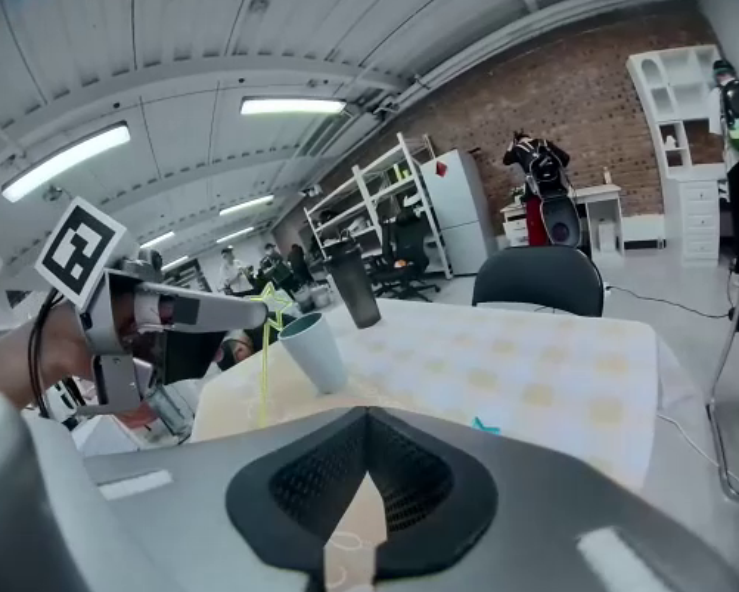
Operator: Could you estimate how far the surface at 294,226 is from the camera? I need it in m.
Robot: 5.42 metres
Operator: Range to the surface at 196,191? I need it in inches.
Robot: 121 inches
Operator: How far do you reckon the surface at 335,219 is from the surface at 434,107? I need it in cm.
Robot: 246 centimetres
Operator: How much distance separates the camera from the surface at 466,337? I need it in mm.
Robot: 350 millimetres
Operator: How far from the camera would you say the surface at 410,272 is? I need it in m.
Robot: 2.49 metres
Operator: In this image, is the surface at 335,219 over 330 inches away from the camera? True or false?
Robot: False
